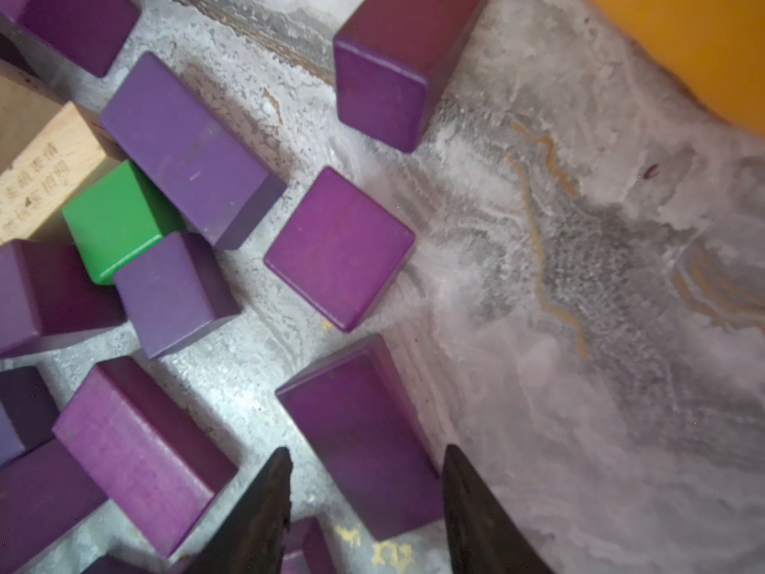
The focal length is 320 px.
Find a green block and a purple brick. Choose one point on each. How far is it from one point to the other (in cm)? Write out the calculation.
Green block: at (120, 216), depth: about 10.8 cm
Purple brick: at (133, 439), depth: about 10.7 cm
Gap in the image plane: about 7.0 cm
Depth gap = 10.8 - 10.7 = 0.1 cm
Straight-line distance = sqrt(gap in the image plane^2 + depth gap^2) = sqrt(7.0^2 + 0.1^2) = 7.0 cm
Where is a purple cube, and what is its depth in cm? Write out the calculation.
Position in the image: (210, 174)
Opposite edges: (157, 185), (220, 121)
Apparent size = sqrt((220 - 157)^2 + (185 - 121)^2) = 90 px
True size: about 2.9 cm
Depth = focal length * true size / apparent size = 320 * 2.9 / 90 = 10.3 cm
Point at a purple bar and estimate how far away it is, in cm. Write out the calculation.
Position in the image: (347, 403)
Opposite edges: (324, 466), (417, 421)
Apparent size = sqrt((417 - 324)^2 + (466 - 421)^2) = 103 px
True size: about 2.9 cm
Depth = focal length * true size / apparent size = 320 * 2.9 / 103 = 9.0 cm
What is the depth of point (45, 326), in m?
0.098
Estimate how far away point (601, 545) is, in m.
0.097
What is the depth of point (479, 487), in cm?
7.8
